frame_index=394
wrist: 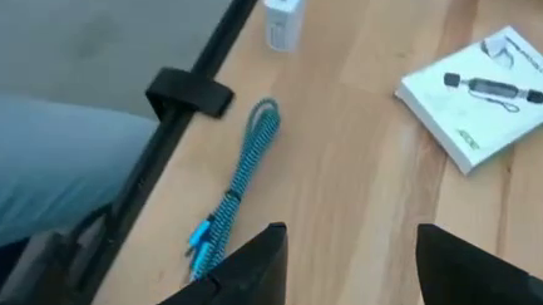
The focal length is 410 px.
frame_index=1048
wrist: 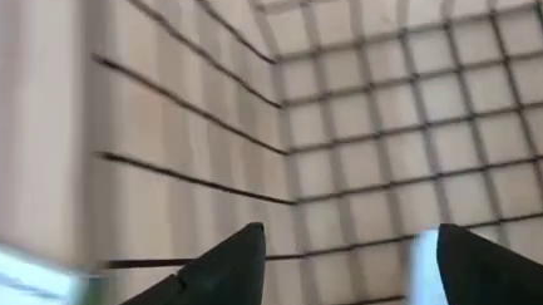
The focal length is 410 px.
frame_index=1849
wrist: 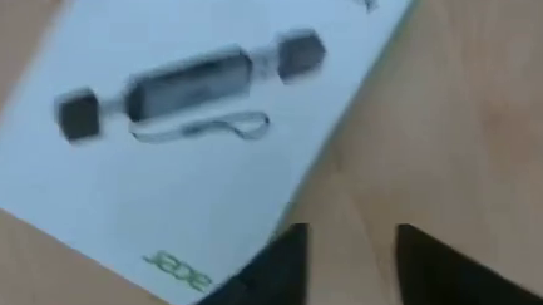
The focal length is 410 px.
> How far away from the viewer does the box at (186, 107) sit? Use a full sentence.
The distance between the camera and the box at (186, 107) comes out to 12.0 centimeters.
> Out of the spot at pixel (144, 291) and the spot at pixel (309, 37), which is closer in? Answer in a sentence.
Looking at the spot at pixel (144, 291) and the spot at pixel (309, 37), what sits nearer the lens is the spot at pixel (309, 37).
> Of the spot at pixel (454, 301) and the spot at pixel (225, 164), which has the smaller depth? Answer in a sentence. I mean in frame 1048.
Of the spot at pixel (454, 301) and the spot at pixel (225, 164), nearest the camera position is the spot at pixel (454, 301).
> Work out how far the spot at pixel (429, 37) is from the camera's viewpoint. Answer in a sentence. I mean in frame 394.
The camera sees the spot at pixel (429, 37) at a depth of 33.7 centimeters.
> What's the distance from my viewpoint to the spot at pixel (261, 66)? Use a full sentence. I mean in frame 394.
The distance between the camera and the spot at pixel (261, 66) comes out to 32.7 centimeters.
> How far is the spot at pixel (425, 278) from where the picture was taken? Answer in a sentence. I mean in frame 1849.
The spot at pixel (425, 278) lies at roughly 8.0 centimeters from the camera.
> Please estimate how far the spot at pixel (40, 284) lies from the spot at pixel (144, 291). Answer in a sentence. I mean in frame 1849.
The distance of the spot at pixel (40, 284) from the spot at pixel (144, 291) is about 3.4 centimeters.
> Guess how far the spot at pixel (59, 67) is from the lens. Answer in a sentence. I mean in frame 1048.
The z-distance from the camera to the spot at pixel (59, 67) is 28.2 centimeters.
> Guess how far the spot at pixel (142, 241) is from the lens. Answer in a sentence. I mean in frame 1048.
The spot at pixel (142, 241) lies at roughly 23.7 centimeters from the camera.
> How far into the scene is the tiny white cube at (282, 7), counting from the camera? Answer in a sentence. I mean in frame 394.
The tiny white cube at (282, 7) sits 29.5 centimeters from the camera.
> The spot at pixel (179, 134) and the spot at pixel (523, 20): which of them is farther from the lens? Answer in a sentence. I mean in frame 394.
Out of the spot at pixel (179, 134) and the spot at pixel (523, 20), the one further from the camera is the spot at pixel (523, 20).
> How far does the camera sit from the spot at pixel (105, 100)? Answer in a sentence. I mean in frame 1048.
The scene depth at the spot at pixel (105, 100) is 26.7 centimeters.
